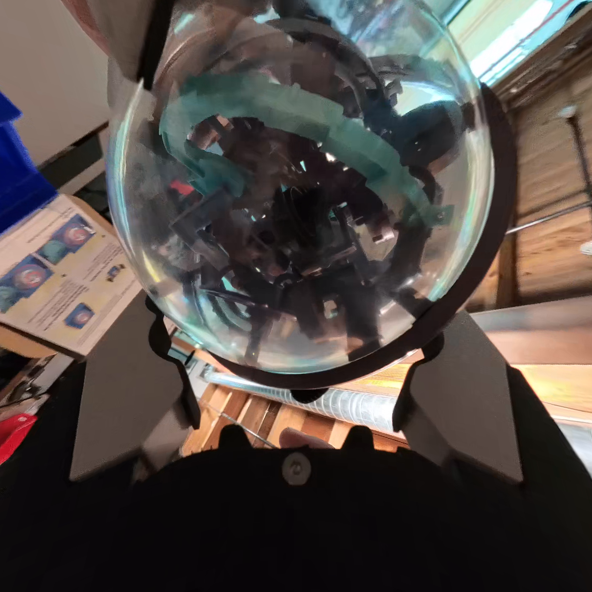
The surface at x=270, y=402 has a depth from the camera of 463 cm.
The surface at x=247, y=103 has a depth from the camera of 7 cm.
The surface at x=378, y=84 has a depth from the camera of 7 cm.
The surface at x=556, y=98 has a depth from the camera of 341 cm.
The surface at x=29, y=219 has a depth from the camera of 52 cm.
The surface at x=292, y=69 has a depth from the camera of 7 cm.
